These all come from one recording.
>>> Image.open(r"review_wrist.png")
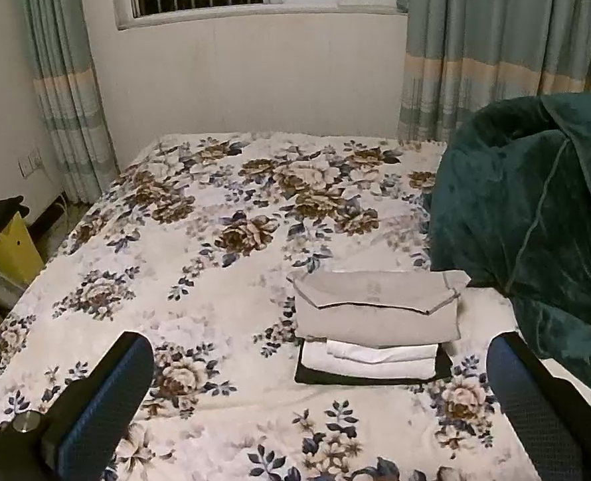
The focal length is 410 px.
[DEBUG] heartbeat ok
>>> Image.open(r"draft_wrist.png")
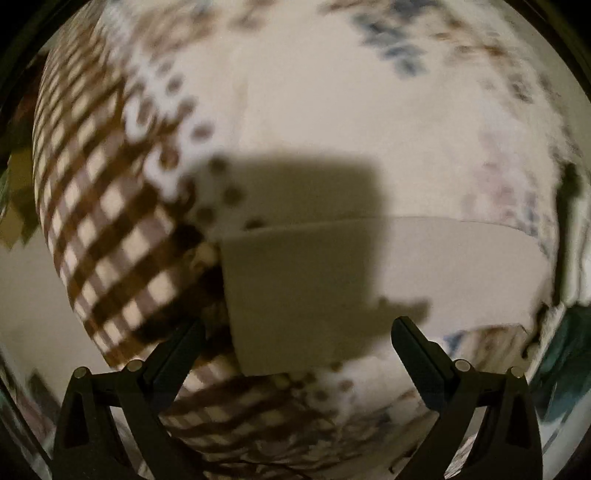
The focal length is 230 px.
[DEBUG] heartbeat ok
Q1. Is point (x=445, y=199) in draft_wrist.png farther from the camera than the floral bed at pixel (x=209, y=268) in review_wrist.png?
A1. Nope.

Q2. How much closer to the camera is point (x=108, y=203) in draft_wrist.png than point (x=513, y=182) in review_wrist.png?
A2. 76.8 centimeters.

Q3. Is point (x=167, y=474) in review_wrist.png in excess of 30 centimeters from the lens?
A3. Yep.

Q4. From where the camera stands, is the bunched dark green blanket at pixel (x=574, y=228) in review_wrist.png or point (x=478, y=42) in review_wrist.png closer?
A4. The bunched dark green blanket at pixel (x=574, y=228) in review_wrist.png.

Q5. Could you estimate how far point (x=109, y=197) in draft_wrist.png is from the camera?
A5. Roughly 9.4 centimeters.

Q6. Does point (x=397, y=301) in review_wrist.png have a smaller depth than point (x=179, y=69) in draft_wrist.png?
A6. Nope.

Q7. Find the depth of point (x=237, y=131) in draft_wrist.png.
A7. Roughly 10.0 centimeters.

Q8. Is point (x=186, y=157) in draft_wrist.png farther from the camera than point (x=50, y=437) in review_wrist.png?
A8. Yep.

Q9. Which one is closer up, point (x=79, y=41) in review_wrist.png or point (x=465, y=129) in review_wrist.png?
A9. Point (x=465, y=129) in review_wrist.png.

